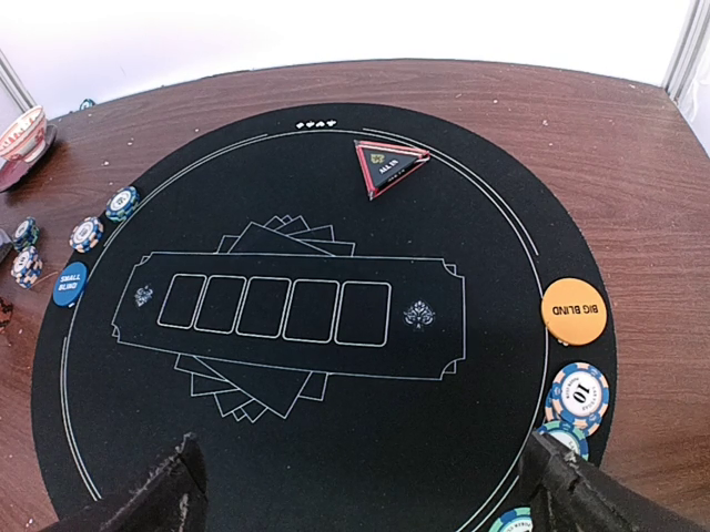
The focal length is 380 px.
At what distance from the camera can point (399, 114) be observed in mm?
358

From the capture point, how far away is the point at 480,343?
22.5cm

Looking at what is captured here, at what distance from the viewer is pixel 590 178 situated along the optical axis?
0.951 feet

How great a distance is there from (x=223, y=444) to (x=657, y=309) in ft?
1.03

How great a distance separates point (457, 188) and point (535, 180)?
7.0cm

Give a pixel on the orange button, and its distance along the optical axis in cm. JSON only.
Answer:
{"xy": [574, 311], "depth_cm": 22.2}

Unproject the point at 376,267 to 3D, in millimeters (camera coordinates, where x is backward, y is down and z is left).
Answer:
(-264, 3, -11)

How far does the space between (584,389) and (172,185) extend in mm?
392

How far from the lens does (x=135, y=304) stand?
0.892 ft

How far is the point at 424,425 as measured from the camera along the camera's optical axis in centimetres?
20.3

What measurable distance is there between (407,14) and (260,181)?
0.29 metres

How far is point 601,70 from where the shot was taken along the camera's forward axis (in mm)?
398

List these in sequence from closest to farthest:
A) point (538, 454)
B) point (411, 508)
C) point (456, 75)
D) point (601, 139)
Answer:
point (538, 454), point (411, 508), point (601, 139), point (456, 75)

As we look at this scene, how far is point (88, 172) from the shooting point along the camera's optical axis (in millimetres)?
398

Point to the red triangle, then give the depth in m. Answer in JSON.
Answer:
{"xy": [388, 166], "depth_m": 0.308}

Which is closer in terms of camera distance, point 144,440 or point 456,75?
point 144,440

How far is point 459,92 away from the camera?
37.5 centimetres

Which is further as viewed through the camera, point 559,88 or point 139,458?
point 559,88

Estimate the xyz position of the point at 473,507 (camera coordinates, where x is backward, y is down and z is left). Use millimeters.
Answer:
(-172, 135, -62)
